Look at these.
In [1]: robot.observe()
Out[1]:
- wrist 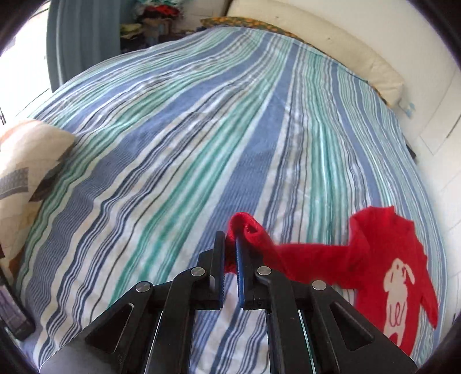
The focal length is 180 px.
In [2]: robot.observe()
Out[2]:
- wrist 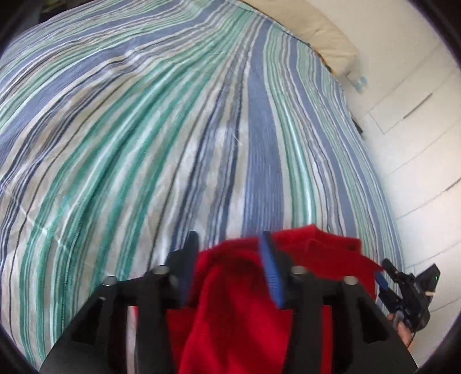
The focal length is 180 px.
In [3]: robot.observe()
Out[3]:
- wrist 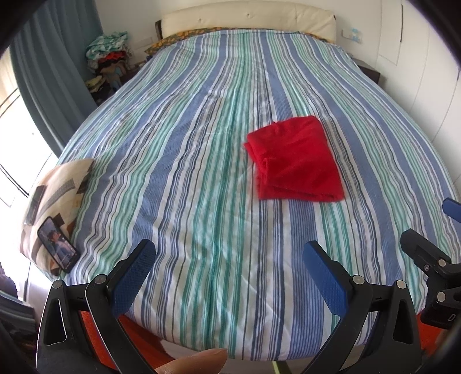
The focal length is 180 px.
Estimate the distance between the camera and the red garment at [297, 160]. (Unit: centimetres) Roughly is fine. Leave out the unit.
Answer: 34
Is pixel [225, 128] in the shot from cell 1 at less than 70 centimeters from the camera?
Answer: yes
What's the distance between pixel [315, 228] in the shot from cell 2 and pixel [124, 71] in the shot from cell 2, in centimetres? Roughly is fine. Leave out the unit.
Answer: 32
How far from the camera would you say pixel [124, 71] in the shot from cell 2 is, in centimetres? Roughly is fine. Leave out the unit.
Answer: 18
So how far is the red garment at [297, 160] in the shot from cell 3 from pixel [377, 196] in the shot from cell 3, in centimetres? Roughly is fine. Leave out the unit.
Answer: 22
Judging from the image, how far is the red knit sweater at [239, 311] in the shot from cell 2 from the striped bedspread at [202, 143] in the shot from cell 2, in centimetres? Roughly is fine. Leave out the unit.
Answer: 16
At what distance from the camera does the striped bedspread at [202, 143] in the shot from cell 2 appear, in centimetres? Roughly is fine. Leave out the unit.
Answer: 19
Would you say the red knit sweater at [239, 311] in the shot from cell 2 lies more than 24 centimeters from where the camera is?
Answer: no
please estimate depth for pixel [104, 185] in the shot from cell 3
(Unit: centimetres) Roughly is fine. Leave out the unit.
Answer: 41
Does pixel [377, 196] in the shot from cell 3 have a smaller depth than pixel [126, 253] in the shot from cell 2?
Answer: no
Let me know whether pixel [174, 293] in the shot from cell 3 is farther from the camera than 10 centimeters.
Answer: yes
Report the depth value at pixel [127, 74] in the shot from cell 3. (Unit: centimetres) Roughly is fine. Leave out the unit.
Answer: 145
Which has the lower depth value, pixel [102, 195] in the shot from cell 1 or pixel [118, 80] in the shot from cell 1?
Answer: pixel [102, 195] in the shot from cell 1
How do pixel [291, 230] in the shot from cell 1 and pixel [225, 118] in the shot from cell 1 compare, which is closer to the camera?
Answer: pixel [291, 230] in the shot from cell 1
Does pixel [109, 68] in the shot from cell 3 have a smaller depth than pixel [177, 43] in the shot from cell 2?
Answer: no
